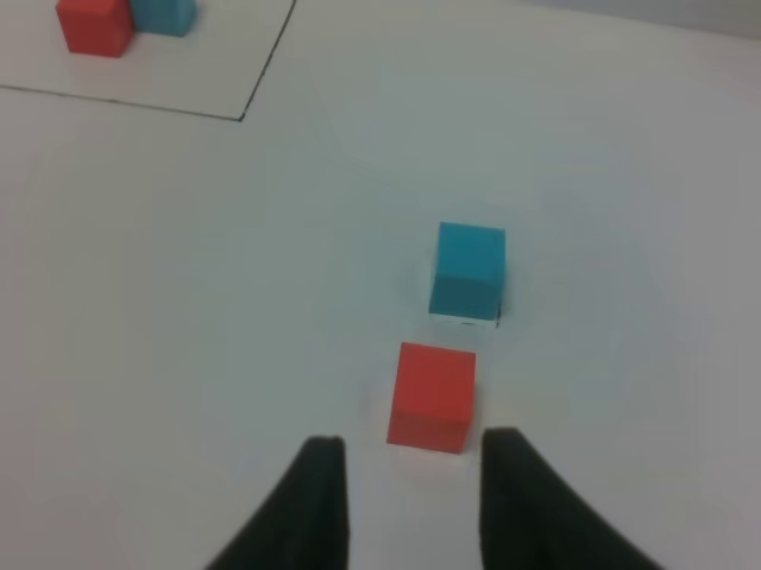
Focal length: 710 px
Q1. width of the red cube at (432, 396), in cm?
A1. 3.9

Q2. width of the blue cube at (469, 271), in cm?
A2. 3.9

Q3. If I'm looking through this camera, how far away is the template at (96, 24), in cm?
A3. 52.6

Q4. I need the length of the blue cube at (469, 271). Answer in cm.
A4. 5.5

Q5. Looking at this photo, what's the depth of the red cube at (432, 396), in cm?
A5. 34.6

